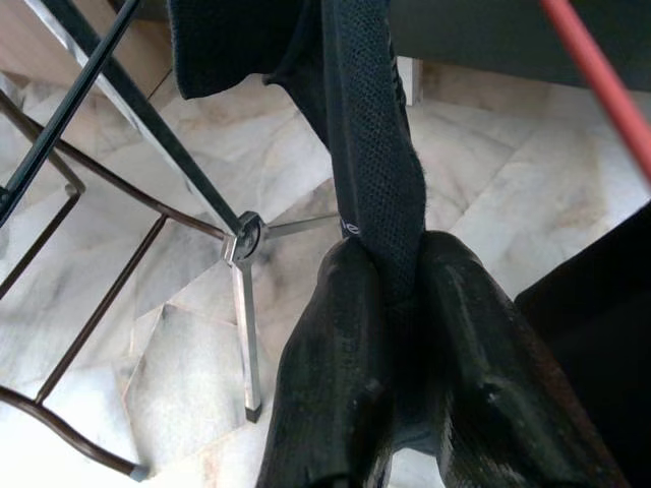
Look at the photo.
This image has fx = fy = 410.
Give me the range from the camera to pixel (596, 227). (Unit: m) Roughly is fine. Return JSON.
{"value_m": 0.79}
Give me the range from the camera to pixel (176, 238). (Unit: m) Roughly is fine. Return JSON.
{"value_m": 0.96}
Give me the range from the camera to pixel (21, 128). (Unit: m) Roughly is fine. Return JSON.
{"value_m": 0.68}
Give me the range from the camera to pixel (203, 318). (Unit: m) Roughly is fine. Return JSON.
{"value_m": 0.86}
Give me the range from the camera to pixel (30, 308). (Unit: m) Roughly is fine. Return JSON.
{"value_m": 0.96}
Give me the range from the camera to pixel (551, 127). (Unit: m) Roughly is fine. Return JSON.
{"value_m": 0.89}
